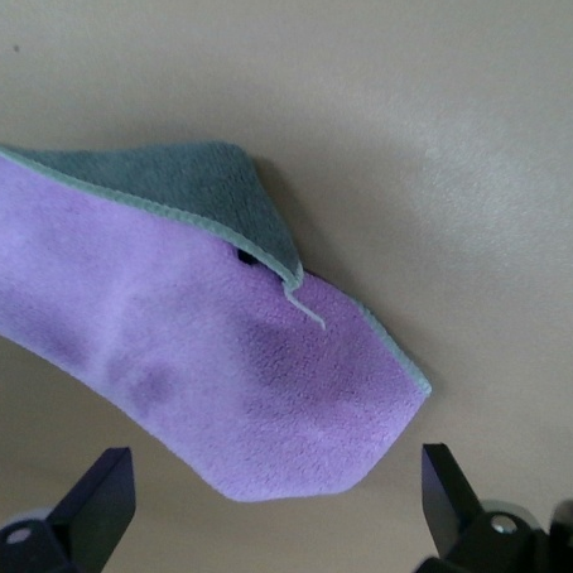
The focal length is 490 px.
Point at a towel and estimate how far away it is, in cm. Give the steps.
Pixel: (144, 266)
Edge pixels: (95, 391), (245, 153)
Size in pixels = sqrt((245 - 95)**2 + (391 - 153)**2) = 281 px
True size ~ 13.0 cm
Depth = focal length * true size / size in pixels = 490 * 13.0 / 281 = 22.7 cm
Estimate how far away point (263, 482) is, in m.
0.212
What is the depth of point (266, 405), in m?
0.209
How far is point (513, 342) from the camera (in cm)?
21.3
